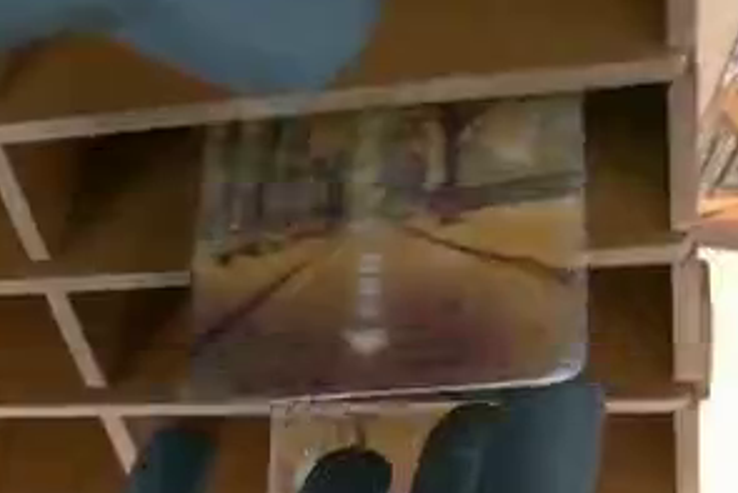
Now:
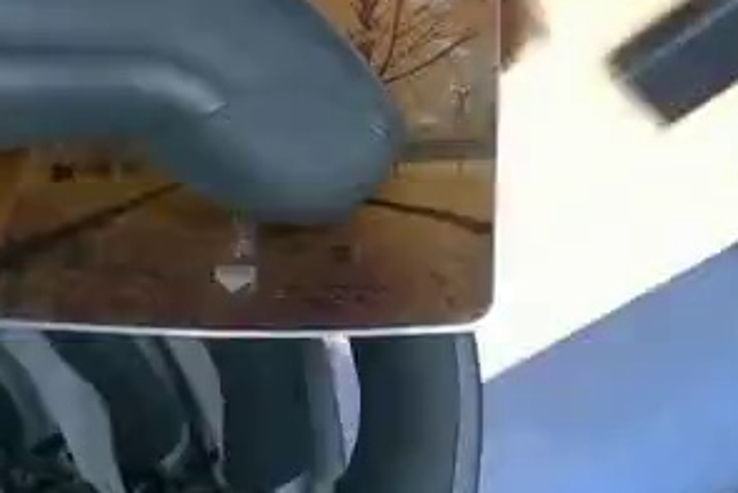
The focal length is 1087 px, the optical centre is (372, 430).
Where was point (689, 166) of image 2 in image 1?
out of view
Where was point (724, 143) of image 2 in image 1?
out of view
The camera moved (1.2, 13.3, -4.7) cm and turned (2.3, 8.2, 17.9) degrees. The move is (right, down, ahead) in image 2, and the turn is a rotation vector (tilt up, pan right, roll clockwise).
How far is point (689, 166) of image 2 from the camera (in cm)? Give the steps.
Same point in image 1: out of view, so can't triangulate
Depth by eye ~ 53.1 cm
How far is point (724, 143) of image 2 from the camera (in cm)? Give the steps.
Same point in image 1: out of view, so can't triangulate
Depth by eye ~ 52.2 cm
